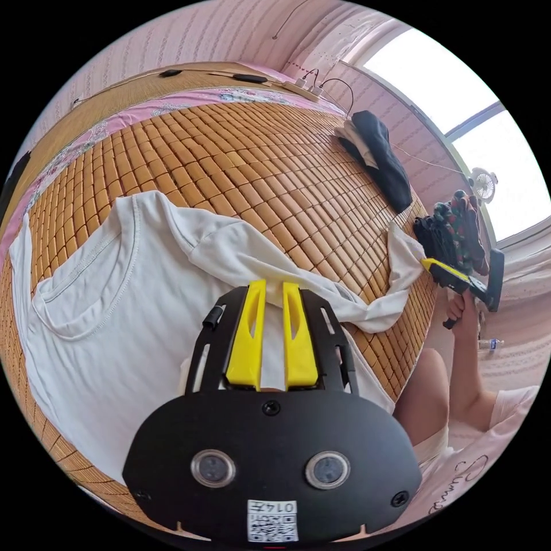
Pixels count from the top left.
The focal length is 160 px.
**Question:** the depth at the point at x=344, y=218?
A. 636 millimetres
B. 292 millimetres
C. 134 millimetres
**Answer:** B. 292 millimetres

**Question:** What is the distance between the camera and the point at x=241, y=154?
A. 812 millimetres
B. 434 millimetres
C. 232 millimetres
**Answer:** C. 232 millimetres

**Question:** Looking at this photo, what's the depth of the point at x=341, y=158?
A. 165 millimetres
B. 112 millimetres
C. 358 millimetres
D. 243 millimetres
**Answer:** C. 358 millimetres

**Question:** Give an estimate of the distance between the point at x=241, y=154 and the point at x=341, y=158.
A. 420 millimetres
B. 300 millimetres
**Answer:** B. 300 millimetres

**Question:** Give me the depth of the point at x=238, y=197.
A. 114 millimetres
B. 212 millimetres
C. 61 millimetres
D. 33 millimetres
**Answer:** B. 212 millimetres

**Question:** Which sits closer to the camera, the point at x=201, y=216 or the point at x=383, y=154, in this frame?
A. the point at x=383, y=154
B. the point at x=201, y=216
**Answer:** B. the point at x=201, y=216

